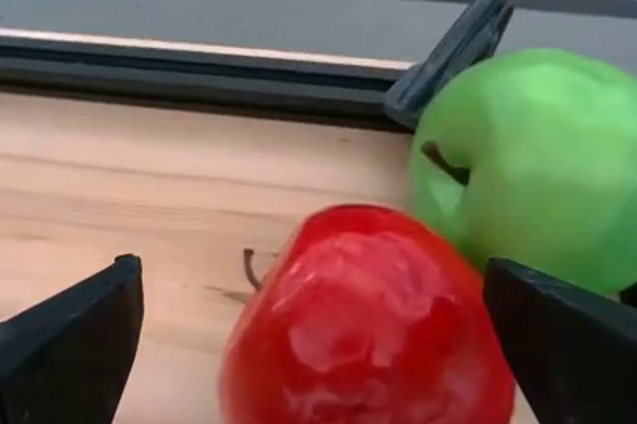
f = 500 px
Compute the depth of the red apple @ [364, 335] in camera coordinates. No need to be exact. Tell me briefly.
Answer:
Close to 10 cm.
Say the move that gets the fingers lined up with the red apple @ [364, 335]. No need to be exact. Tell me briefly.
Answer:
Move the gripper 1 cm to the right and 1 cm down.
